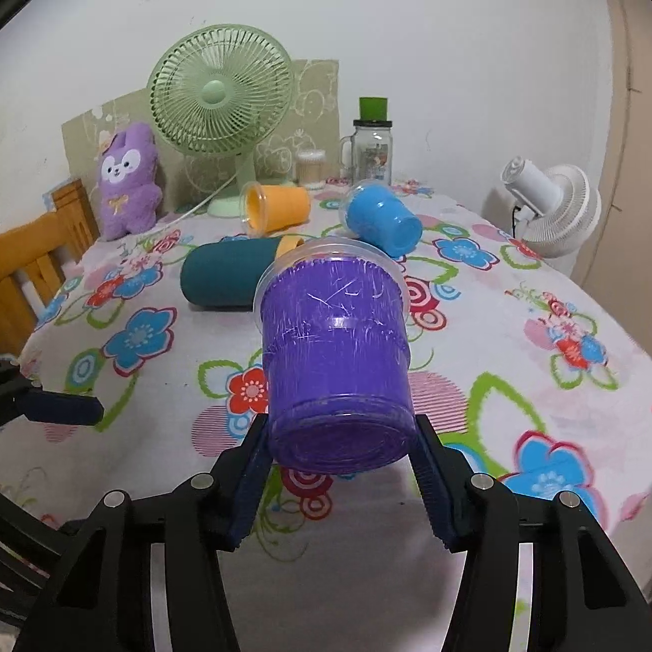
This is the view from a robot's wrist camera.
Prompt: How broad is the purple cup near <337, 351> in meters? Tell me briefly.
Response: The purple cup near <337, 351> measures 0.057 m across.

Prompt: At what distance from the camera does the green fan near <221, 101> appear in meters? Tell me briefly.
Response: Measured from the camera, the green fan near <221, 101> is 0.294 m away.

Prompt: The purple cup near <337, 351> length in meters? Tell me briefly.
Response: Judging from the image, the purple cup near <337, 351> is about 0.101 m long.

